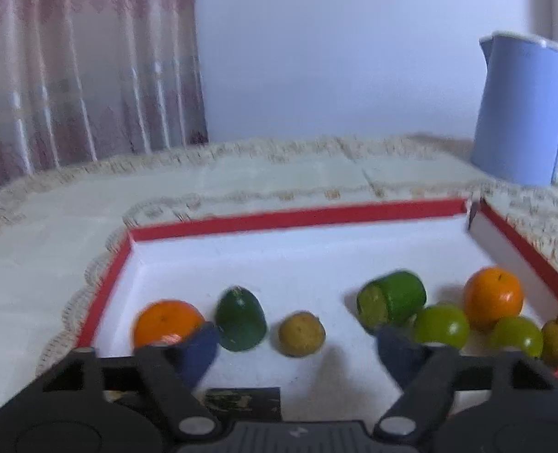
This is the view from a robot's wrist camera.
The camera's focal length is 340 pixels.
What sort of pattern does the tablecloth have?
The tablecloth has a floral pattern on a pale background.
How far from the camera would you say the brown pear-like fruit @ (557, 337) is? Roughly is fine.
6 in
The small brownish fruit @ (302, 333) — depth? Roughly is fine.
7 in
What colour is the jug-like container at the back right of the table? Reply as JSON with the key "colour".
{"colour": "blue"}
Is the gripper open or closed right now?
The gripper is open, with its two fingers spread apart.
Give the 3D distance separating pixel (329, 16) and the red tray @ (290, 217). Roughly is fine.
38 in
